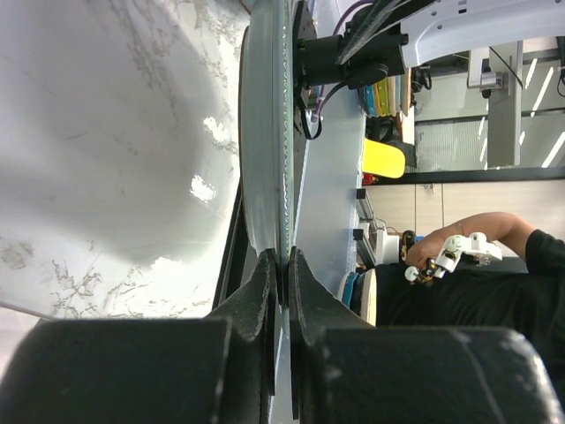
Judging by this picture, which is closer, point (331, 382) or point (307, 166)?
point (331, 382)

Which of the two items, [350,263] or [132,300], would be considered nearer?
[132,300]

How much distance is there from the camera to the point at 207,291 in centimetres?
29.4

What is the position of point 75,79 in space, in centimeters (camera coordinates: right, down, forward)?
(-11.3, -7.1, 18.2)

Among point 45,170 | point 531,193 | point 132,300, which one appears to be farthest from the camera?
point 531,193

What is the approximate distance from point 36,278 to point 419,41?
42.7 centimetres

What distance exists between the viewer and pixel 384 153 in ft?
10.39

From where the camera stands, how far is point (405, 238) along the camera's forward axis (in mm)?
1088

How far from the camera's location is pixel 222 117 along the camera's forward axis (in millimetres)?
316

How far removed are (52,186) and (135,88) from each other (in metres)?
0.09

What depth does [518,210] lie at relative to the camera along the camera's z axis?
3768mm

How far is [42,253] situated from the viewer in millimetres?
166

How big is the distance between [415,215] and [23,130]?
4.25m

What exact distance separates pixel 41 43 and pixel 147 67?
0.07 m

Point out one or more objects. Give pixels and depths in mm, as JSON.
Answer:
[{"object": "plate", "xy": [260, 132], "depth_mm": 128}]

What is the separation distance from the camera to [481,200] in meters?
3.91

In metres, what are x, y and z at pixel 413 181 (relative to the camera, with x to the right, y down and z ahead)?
(1.504, -0.378, 4.122)

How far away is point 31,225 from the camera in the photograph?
16.1cm
